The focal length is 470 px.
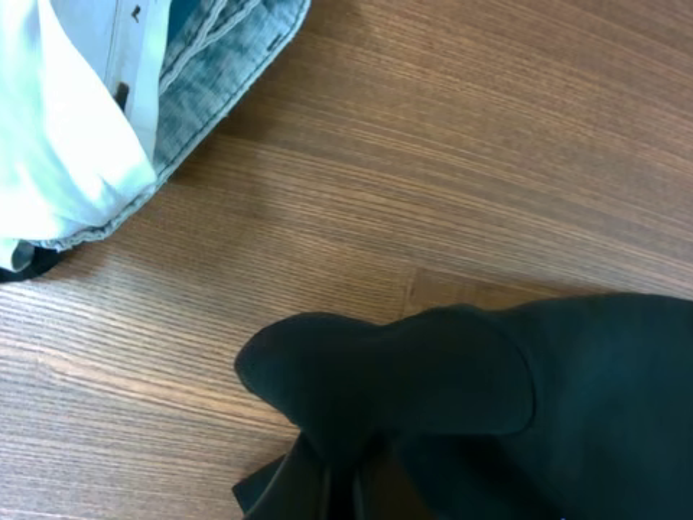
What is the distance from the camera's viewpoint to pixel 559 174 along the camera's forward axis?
0.914 feet

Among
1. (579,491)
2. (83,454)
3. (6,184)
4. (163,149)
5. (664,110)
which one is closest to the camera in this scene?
(6,184)

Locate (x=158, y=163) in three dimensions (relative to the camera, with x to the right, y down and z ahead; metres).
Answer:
(-0.075, -0.038, 0.187)

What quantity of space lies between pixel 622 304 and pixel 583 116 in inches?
4.58

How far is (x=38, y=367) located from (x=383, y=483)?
211 mm

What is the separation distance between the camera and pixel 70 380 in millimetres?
216

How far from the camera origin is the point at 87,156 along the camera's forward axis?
124mm

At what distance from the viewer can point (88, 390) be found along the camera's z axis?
217 mm

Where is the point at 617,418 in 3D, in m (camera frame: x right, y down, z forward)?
(0.155, 0.090, 0.265)

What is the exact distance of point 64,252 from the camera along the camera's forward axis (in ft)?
0.721

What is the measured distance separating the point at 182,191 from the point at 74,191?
110 millimetres

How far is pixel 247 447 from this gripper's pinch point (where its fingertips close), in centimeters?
15.3

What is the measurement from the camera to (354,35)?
260 mm

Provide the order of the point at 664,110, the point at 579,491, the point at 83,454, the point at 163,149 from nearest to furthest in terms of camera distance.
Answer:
the point at 163,149 < the point at 83,454 < the point at 579,491 < the point at 664,110

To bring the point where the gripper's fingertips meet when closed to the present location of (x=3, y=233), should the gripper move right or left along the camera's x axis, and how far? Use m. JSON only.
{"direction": "left", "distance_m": 0.090}

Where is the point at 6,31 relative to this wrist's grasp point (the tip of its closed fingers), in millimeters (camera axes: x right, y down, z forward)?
(-75, -85, 8)

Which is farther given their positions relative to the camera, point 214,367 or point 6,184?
point 214,367

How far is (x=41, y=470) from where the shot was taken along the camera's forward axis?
21.0 centimetres

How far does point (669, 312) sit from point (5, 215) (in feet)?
1.083

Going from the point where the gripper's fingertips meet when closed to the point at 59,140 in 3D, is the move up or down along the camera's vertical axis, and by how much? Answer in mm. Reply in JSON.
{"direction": "up", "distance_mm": 64}

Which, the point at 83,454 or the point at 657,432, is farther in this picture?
the point at 657,432

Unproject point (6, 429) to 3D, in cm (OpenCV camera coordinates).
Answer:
(-15.3, 7.6, 20.9)

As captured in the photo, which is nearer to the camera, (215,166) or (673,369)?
(215,166)

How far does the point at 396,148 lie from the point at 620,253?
0.152 metres

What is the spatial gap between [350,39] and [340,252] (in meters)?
0.119

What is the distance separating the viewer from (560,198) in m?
0.277

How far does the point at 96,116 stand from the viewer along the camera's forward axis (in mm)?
121
